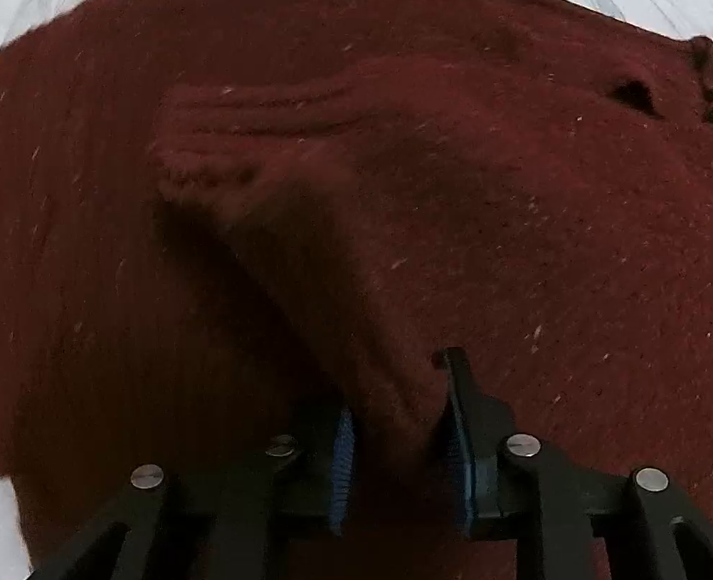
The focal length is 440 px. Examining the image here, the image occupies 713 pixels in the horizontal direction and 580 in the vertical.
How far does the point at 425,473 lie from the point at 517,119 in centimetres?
12.2

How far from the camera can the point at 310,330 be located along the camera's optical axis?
0.109 meters

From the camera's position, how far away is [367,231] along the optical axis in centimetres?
12.1

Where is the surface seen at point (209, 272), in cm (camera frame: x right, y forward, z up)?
(-4.3, 12.1, 0.4)

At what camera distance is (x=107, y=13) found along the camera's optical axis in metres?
0.130

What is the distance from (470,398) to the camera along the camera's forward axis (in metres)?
0.095

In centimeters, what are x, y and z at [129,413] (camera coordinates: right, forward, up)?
(-6.7, 11.3, -3.8)

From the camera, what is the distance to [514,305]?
12.6 centimetres

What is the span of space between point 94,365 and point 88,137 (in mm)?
76

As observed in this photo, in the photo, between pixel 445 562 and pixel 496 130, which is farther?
pixel 496 130

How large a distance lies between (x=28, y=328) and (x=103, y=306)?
3.0 cm

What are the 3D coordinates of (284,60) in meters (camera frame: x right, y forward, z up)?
(-0.027, 0.137, 0.080)

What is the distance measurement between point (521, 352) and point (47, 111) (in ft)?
0.609

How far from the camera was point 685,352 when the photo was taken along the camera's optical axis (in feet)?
0.436

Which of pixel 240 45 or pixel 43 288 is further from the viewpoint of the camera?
pixel 240 45

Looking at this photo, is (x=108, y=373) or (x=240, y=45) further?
(x=240, y=45)

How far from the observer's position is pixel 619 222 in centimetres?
13.6

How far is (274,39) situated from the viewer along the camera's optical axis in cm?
13.8

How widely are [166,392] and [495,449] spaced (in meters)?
0.090

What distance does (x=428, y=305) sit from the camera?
0.123 meters

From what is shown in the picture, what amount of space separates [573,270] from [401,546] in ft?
0.336
